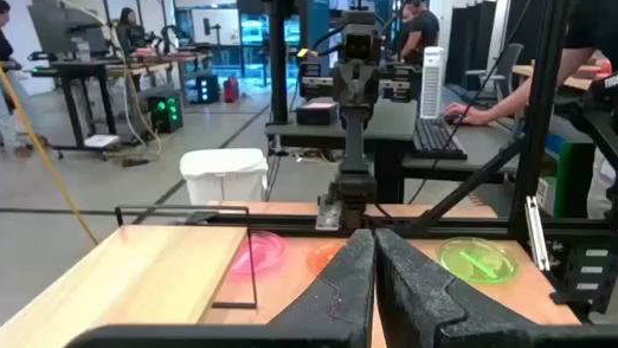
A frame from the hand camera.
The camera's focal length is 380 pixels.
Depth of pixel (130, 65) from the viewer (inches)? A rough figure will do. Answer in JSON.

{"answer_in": 160}

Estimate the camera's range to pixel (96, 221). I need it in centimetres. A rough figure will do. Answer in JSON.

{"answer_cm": 285}

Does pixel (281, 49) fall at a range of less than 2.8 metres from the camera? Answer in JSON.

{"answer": true}

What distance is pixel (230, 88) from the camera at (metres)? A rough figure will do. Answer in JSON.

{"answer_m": 5.57}

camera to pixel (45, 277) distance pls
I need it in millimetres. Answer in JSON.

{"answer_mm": 2257}

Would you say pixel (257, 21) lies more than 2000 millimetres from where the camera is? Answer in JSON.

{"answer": true}

